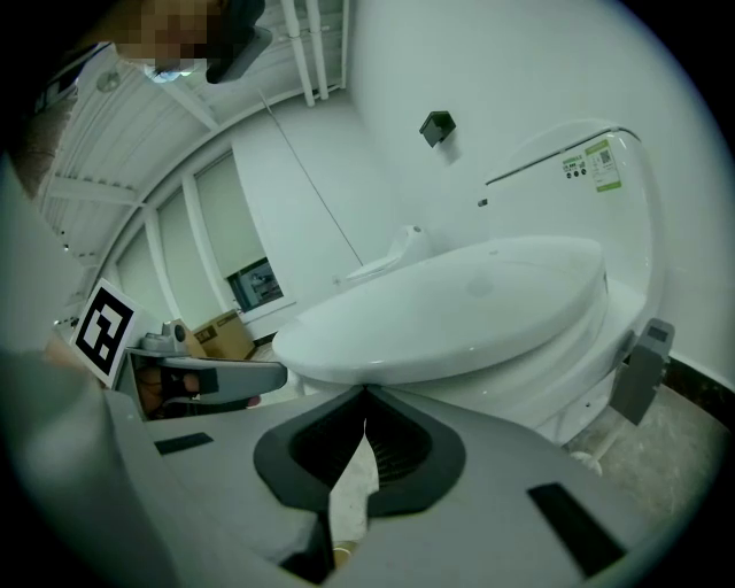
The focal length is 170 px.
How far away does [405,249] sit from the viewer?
3.487 feet

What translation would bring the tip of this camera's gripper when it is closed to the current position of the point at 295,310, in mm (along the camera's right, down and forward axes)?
(-817, 146, 1830)

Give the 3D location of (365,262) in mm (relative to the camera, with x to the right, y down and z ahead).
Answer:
(-5, -342, 1872)

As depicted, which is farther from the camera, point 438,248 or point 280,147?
point 280,147

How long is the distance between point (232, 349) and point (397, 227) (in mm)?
2097

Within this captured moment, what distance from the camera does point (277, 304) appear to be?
1.90m

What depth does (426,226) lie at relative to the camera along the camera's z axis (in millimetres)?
1403

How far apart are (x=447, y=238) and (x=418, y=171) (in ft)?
1.84

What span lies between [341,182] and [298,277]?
1.16 meters

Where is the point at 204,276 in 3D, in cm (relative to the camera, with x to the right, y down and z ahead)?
(-199.2, -21.6, 167.8)

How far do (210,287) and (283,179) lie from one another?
1.57 m

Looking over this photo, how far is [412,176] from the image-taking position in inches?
48.84

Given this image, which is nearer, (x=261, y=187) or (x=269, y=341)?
(x=261, y=187)

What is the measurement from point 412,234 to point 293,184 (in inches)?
59.68

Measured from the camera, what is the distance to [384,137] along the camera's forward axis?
1.32 m

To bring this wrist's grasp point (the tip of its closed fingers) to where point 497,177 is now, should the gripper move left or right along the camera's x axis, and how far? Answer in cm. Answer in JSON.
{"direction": "right", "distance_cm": 34.0}

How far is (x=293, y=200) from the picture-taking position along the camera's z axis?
169.6 centimetres

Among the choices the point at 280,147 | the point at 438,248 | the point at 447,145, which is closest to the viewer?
the point at 447,145

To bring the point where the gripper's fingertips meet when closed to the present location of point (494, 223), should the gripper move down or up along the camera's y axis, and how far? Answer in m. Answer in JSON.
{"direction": "up", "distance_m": 0.240}

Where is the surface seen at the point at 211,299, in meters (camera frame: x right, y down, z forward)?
(-1.875, 0.067, 1.695)

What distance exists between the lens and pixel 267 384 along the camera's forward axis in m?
0.13

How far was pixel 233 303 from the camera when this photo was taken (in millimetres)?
1888

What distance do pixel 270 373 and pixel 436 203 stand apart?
1354mm

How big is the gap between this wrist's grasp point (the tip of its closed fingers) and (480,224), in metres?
1.04

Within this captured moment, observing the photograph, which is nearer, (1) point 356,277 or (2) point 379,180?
(1) point 356,277

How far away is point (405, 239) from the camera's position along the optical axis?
1.14 m

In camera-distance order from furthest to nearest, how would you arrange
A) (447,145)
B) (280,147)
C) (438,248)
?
(280,147)
(438,248)
(447,145)
